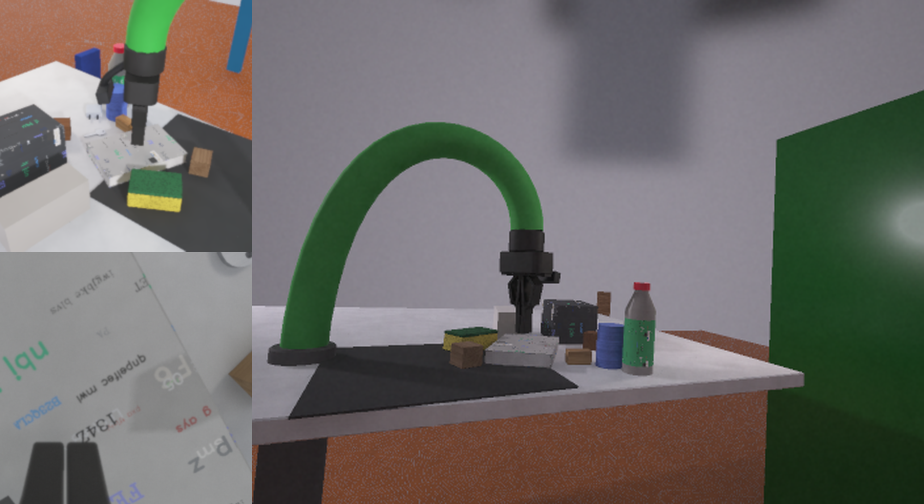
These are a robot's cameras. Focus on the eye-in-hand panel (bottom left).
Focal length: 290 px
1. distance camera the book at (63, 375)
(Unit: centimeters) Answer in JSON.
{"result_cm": 11.6}
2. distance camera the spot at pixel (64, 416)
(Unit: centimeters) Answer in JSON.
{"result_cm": 12.0}
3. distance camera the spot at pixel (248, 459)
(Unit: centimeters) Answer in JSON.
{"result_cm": 17.8}
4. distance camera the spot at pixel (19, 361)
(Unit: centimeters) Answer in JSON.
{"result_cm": 11.0}
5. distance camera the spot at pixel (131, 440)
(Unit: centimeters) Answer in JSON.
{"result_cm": 13.0}
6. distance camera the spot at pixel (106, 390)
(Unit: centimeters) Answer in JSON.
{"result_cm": 12.1}
